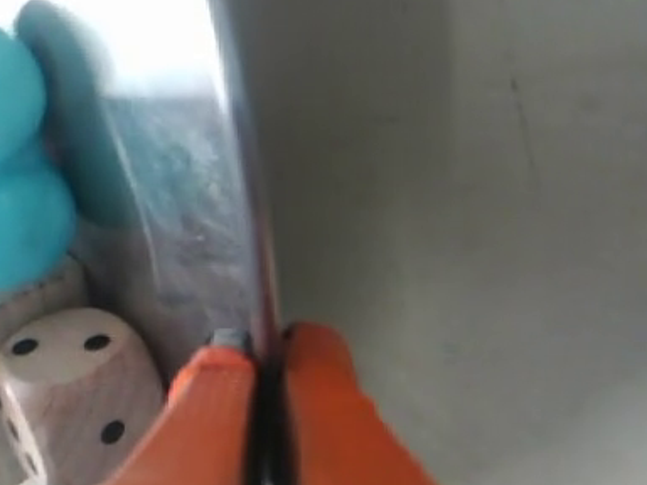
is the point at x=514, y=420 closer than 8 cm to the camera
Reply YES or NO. NO
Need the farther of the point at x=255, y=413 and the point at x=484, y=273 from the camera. the point at x=484, y=273
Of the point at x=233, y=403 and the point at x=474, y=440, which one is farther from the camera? the point at x=474, y=440
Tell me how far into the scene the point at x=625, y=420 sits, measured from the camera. 14.6 cm
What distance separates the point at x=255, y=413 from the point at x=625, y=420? 7.6 cm
